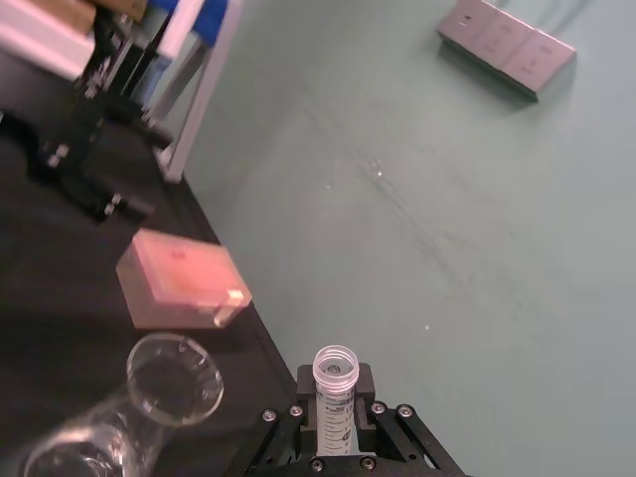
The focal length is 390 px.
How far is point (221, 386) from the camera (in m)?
0.183
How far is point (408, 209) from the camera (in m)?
0.772
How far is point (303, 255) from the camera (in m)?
0.900
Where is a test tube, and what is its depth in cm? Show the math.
Location: (336, 368)
Edges: (316, 400), (353, 400)
Span in pixels = 353 - 316 = 37 px
Real span ≈ 1.4 cm
Depth = focal length · real span / span in pixels = 390 · 1.4 / 37 = 14.8 cm
